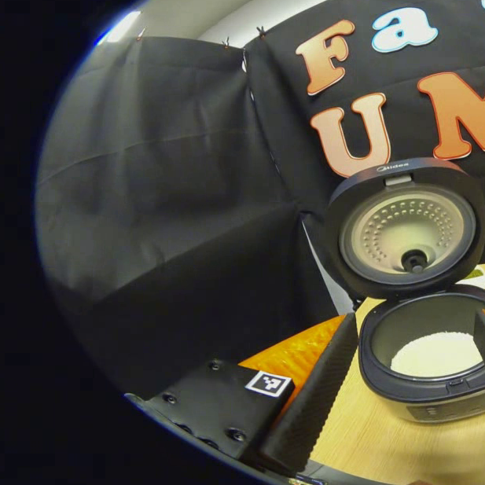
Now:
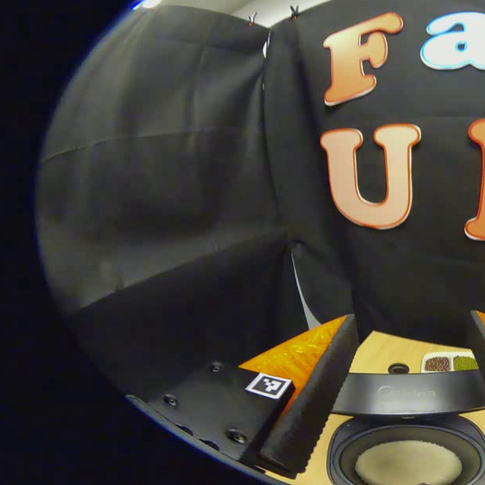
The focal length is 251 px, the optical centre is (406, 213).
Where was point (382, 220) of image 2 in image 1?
[371, 166]
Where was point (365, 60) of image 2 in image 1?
[332, 58]
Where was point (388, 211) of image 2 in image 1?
[374, 158]
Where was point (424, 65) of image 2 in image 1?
[376, 52]
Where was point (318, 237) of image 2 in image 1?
[324, 204]
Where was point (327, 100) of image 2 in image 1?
[309, 92]
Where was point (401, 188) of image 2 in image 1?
[380, 138]
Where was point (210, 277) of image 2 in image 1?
[239, 247]
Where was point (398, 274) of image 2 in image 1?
hidden
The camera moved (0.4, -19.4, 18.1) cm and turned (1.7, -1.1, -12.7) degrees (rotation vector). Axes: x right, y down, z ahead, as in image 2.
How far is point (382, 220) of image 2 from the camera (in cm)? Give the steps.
In image 1: (371, 166)
Lens distortion: too large to triangulate
Depth ≈ 69.8 cm
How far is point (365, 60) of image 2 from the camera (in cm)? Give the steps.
In image 1: (332, 58)
Lens distortion: too large to triangulate
Depth ≈ 61.5 cm
